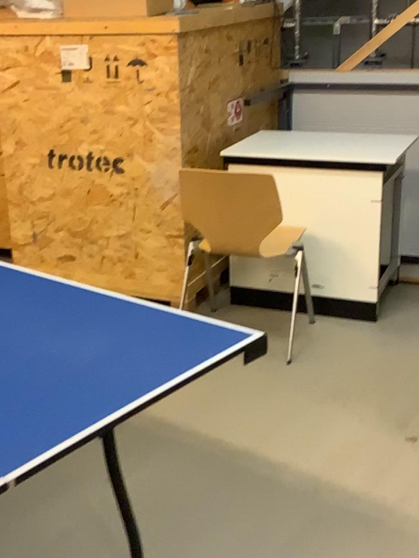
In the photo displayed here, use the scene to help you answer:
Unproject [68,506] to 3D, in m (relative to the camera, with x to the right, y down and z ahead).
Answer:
(-0.43, 0.70, 2.65)

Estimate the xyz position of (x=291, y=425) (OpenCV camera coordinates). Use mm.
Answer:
(290, 522, 3095)

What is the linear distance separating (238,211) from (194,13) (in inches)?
44.9

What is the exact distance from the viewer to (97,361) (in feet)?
6.06

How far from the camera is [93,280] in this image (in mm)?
4205

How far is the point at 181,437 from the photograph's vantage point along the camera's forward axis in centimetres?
303

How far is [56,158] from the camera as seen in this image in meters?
4.06

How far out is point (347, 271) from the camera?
3909 mm

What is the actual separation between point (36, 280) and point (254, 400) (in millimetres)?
1223

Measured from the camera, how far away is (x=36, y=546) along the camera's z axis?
8.06 feet

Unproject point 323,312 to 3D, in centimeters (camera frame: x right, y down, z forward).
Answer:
(54, 16, 410)

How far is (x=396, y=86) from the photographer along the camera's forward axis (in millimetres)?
4820

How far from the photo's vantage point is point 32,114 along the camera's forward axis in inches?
159

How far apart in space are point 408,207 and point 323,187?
106 centimetres

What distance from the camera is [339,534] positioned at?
2499 millimetres
